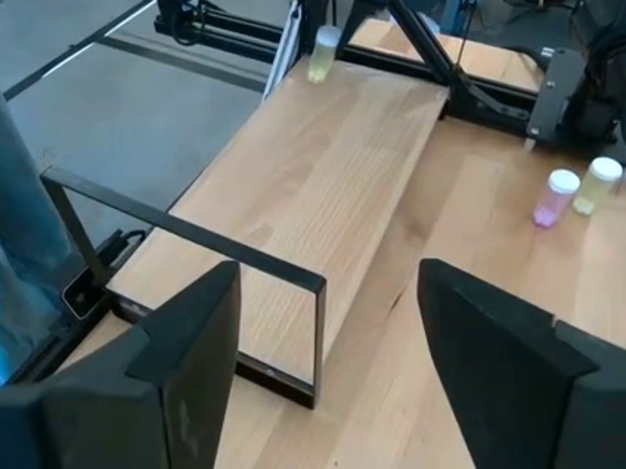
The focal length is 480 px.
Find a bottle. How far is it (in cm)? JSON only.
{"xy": [606, 173], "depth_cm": 46.2}
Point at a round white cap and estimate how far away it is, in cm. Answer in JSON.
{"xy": [563, 180], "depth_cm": 45.6}
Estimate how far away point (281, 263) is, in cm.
25.9
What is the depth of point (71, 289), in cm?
40.2
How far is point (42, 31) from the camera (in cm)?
257.9
